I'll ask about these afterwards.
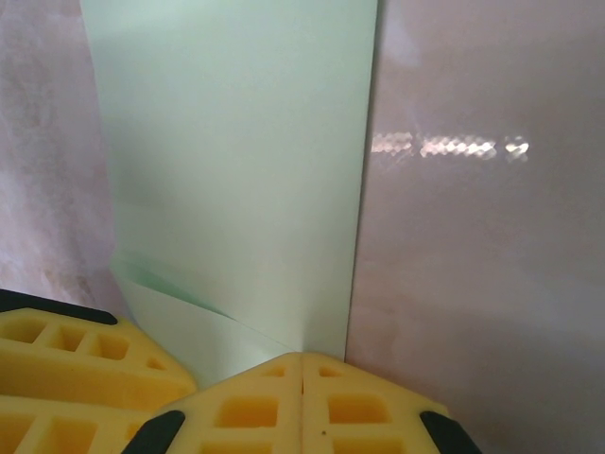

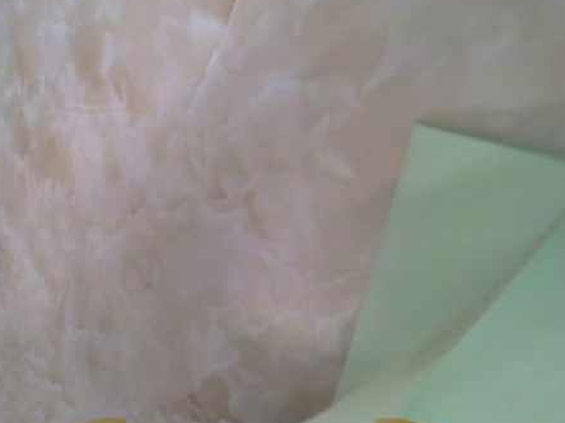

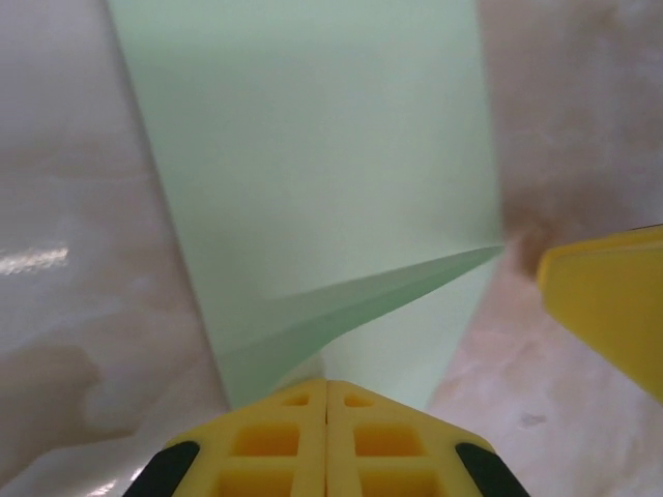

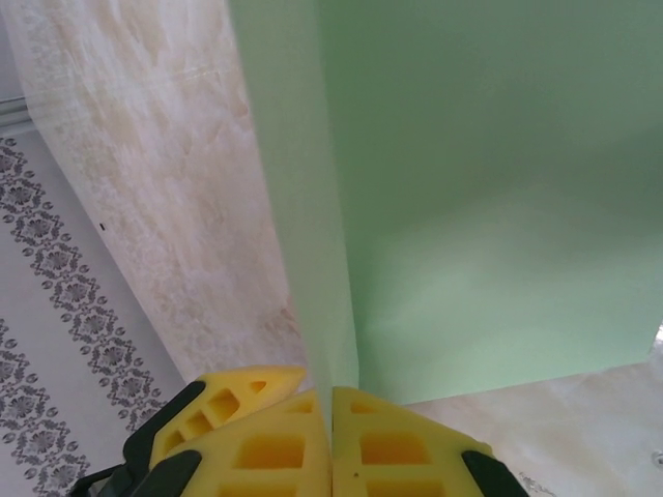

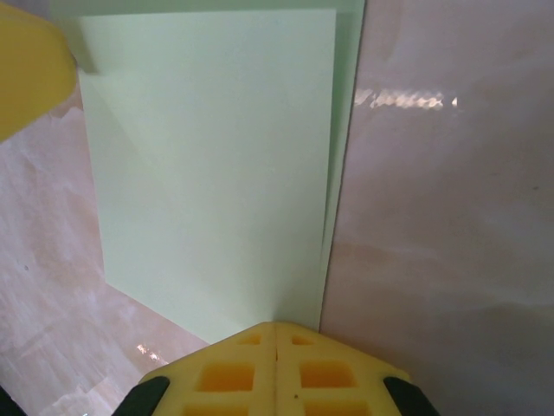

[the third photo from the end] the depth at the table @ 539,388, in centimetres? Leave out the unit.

15.3

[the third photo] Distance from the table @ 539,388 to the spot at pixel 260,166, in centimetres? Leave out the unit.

13.3

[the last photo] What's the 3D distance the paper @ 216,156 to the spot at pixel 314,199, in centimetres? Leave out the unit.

2.9

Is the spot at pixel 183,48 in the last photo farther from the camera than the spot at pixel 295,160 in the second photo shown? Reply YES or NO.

NO.

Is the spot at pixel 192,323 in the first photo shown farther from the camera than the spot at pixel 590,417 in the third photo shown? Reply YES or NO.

NO.

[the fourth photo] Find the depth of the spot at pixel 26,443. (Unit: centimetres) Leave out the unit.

55.0

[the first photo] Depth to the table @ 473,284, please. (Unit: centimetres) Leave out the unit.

6.4

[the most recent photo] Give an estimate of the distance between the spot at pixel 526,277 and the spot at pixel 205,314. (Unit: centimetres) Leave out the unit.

8.5

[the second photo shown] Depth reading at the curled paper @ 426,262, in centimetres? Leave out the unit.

16.3

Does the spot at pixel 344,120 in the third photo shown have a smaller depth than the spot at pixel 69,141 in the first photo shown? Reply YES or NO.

YES.

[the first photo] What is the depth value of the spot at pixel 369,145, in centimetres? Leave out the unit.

6.8

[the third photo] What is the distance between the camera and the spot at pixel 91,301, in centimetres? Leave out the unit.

8.9

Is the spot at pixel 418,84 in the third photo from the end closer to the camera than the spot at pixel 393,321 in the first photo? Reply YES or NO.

NO.

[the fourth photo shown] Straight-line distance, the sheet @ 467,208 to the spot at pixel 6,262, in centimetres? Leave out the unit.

68.8

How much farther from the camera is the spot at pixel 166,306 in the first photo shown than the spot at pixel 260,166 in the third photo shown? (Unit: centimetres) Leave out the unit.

2.1

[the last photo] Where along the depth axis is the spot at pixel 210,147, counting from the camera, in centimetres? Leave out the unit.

8.7

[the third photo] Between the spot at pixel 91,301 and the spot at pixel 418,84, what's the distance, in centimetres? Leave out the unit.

10.3

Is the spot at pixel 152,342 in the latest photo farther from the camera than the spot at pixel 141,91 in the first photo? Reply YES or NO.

YES.

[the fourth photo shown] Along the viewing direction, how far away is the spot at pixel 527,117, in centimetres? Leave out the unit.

8.7

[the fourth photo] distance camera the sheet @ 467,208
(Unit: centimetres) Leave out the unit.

10.7

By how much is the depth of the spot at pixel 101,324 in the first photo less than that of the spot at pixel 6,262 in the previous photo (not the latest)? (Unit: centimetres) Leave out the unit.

46.0

